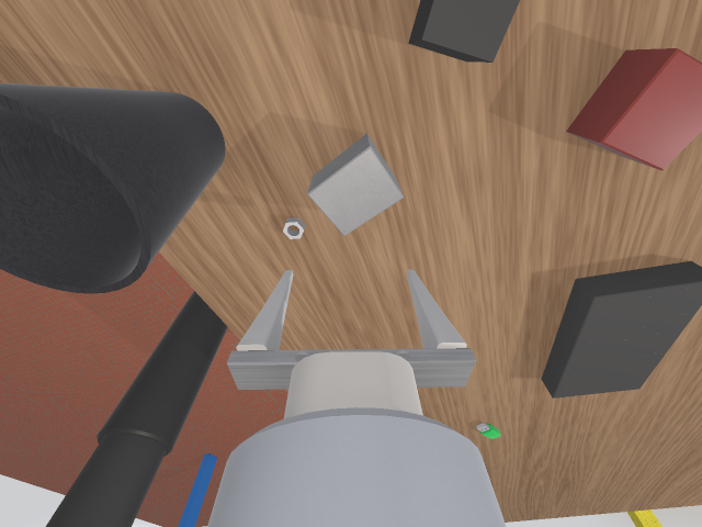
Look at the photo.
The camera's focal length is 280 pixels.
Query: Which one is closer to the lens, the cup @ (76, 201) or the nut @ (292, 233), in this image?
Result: cup
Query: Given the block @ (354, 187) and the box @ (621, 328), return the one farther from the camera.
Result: box
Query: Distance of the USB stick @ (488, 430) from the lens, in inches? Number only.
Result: 14.4
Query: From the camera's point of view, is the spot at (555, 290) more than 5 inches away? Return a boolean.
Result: True
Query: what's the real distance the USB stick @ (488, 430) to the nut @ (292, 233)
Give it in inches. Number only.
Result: 14.6
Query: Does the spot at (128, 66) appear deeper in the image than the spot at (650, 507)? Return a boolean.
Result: False
